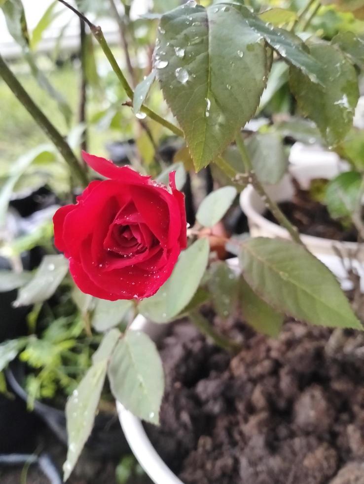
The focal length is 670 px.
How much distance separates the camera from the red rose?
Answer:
27cm
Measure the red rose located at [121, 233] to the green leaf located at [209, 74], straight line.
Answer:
7cm
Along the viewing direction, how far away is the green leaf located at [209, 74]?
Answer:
26cm
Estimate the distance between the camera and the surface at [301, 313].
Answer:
32cm
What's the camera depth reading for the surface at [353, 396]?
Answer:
40cm
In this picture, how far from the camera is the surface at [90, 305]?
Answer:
39cm
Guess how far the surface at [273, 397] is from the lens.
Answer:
41cm
